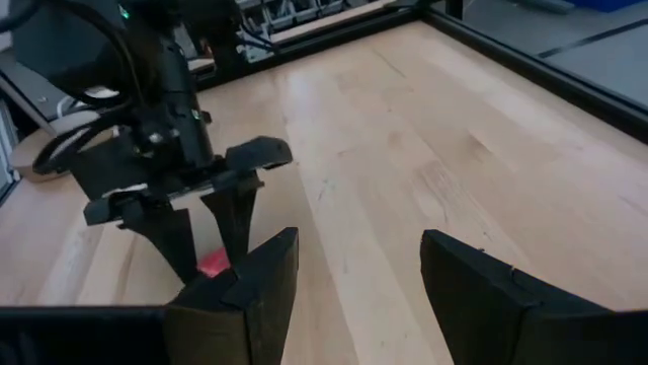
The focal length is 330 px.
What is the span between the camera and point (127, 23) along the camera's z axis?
0.663 ft

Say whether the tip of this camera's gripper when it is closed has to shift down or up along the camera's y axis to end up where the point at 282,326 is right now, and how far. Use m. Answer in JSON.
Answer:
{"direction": "down", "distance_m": 0.019}

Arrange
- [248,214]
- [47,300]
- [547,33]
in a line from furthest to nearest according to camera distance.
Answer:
[547,33] → [47,300] → [248,214]

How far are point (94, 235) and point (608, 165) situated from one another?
0.522m

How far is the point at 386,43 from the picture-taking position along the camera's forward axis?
22.79 inches

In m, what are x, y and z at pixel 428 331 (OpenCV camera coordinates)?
(0.069, 0.098, 0.218)

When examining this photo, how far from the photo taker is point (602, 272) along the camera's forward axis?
22.0 cm

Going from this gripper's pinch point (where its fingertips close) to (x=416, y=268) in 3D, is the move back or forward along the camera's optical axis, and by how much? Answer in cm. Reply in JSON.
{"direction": "forward", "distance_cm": 14.4}

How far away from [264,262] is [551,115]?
0.381 metres

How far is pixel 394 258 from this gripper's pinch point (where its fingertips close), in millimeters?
167

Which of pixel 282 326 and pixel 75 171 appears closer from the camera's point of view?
pixel 282 326

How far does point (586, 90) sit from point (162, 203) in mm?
430

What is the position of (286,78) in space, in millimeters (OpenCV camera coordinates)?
(-68, -183, 563)

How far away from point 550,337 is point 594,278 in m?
0.225

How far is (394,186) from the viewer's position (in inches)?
12.65

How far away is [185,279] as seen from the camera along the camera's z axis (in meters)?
0.280

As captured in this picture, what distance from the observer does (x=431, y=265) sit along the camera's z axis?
0.094 meters

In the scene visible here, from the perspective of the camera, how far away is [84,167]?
215mm

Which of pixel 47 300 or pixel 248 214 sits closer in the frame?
pixel 248 214

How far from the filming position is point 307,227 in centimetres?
30.8

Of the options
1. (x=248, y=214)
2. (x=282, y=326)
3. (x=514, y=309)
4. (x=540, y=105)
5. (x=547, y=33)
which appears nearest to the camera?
(x=514, y=309)

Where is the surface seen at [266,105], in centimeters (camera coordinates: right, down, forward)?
(-9.0, -12.1, 50.3)

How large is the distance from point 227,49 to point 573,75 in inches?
20.21

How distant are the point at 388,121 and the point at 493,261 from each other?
1.118ft

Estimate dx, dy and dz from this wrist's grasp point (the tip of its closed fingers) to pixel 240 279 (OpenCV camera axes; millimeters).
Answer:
(-28, 1, -41)

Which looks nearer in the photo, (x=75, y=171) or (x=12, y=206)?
(x=75, y=171)

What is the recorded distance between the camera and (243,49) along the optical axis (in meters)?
0.605
